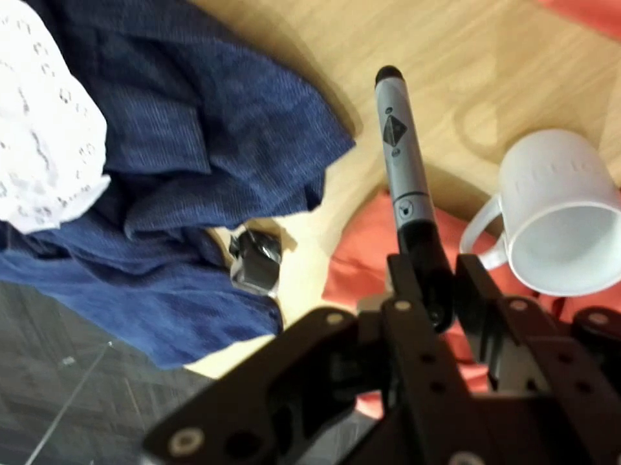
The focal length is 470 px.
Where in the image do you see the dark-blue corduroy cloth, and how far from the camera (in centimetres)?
[154, 136], 45cm
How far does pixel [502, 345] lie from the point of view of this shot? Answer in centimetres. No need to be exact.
Pixel [502, 345] is at a depth of 12cm.
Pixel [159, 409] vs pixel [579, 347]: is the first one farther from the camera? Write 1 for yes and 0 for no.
1
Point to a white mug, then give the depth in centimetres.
[554, 174], 34cm
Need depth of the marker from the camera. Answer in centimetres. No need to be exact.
The marker appears at a camera distance of 21cm.
